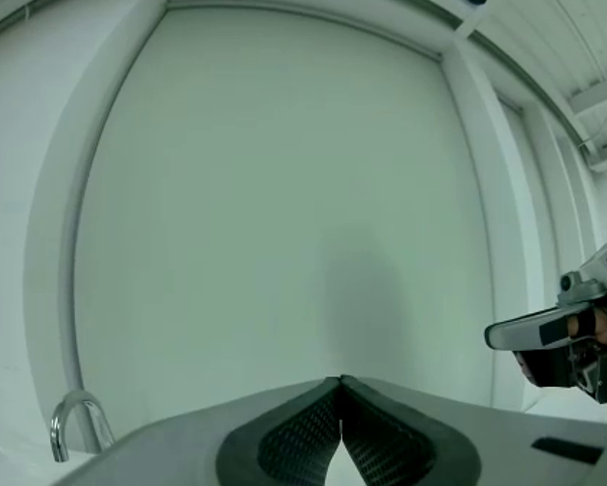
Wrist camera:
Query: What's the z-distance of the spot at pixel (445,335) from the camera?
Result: around 64.4 centimeters
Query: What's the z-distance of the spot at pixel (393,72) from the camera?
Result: around 88.1 centimeters
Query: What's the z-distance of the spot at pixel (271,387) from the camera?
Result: around 50.3 centimeters
